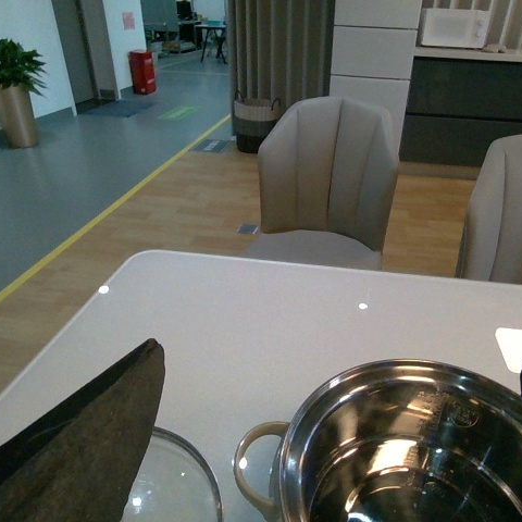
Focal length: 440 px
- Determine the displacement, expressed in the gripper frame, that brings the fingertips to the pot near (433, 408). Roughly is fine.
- 11cm to the right, 23cm down and 19cm forward, relative to the hand.
